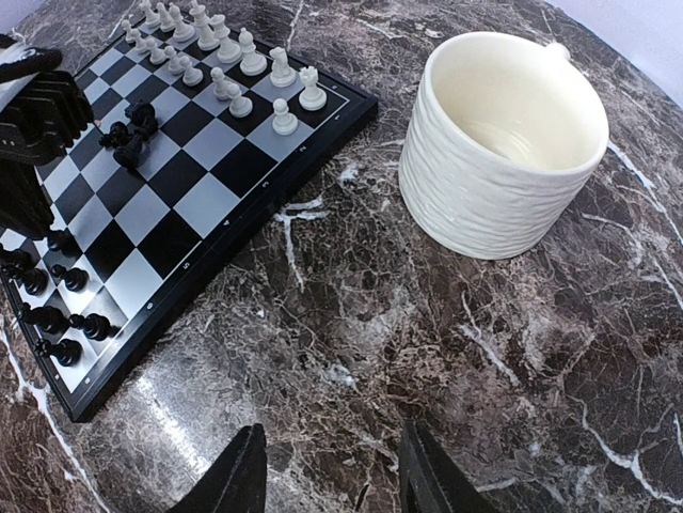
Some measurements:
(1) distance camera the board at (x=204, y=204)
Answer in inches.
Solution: Somewhere near 8.1 in.
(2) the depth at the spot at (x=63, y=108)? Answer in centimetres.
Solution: 9.8 cm from the camera.
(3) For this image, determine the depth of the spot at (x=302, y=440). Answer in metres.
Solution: 0.175 m or so.
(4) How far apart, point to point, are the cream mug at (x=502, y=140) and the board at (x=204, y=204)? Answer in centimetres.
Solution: Approximately 18.0 cm.
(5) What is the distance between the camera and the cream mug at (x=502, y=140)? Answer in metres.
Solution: Approximately 0.192 m.
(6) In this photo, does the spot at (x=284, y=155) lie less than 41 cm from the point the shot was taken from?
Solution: Yes
